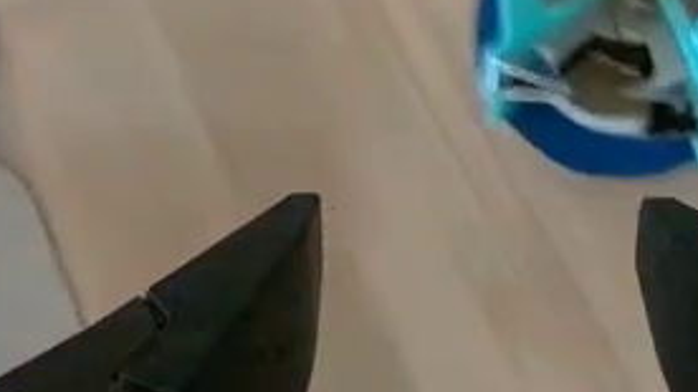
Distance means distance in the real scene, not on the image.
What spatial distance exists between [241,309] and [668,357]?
0.053m

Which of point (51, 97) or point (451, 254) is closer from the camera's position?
point (451, 254)

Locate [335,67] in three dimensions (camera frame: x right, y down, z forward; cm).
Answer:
(-0.3, -3.5, 22.0)

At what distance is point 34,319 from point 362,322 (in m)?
0.085

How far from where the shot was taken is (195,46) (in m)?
0.236

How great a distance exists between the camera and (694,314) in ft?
0.291

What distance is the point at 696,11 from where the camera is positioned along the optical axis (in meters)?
0.163

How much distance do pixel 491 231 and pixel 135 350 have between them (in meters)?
0.146

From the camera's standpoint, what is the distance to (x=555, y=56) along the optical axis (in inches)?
6.76

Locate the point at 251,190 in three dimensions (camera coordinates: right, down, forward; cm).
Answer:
(-2.6, -0.2, 22.9)

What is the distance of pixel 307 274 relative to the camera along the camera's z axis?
9.5 cm

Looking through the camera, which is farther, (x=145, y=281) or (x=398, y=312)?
(x=145, y=281)

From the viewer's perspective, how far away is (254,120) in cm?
22.9

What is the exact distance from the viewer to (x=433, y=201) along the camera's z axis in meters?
0.210

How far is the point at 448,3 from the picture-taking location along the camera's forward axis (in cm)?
20.8

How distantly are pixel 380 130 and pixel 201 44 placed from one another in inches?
2.36

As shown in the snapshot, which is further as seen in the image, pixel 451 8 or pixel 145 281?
pixel 145 281
